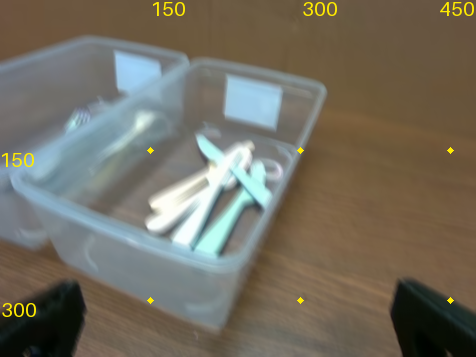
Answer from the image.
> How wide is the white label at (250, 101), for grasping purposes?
8.1 cm
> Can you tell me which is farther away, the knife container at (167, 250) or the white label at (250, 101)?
the white label
